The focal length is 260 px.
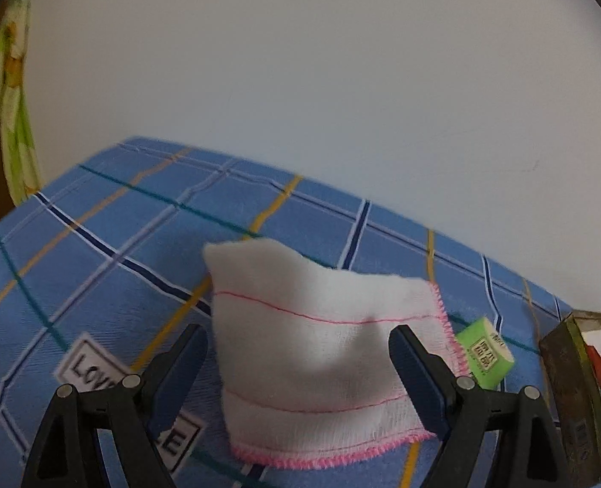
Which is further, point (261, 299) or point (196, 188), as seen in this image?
point (196, 188)

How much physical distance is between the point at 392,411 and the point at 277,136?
0.956 ft

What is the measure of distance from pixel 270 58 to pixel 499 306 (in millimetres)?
373

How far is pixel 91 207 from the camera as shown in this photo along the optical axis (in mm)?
221

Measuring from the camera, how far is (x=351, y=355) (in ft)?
0.416

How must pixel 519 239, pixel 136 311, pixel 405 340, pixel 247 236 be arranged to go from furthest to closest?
pixel 519 239
pixel 247 236
pixel 136 311
pixel 405 340

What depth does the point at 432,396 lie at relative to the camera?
0.069 m

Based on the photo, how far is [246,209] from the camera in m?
0.262

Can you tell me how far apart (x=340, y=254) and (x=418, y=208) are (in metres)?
0.132

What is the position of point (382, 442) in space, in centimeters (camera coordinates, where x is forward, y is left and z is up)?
(10.5, -4.4, -10.4)

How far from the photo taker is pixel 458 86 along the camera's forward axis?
0.195 meters

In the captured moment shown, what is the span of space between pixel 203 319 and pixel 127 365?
0.062 m

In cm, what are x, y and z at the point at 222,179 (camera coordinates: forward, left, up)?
(29.3, 9.1, 7.5)

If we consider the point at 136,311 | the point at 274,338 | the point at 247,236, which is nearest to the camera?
the point at 274,338

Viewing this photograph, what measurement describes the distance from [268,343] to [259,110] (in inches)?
10.21

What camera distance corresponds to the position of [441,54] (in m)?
0.181

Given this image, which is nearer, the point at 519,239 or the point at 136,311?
the point at 136,311

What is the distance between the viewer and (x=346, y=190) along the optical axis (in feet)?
1.013

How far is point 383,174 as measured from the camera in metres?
0.283

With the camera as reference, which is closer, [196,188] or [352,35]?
[352,35]

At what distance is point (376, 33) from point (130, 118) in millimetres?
371

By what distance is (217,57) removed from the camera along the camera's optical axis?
242 mm

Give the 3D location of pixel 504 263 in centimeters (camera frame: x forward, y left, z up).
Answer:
(29.2, -29.1, -2.6)
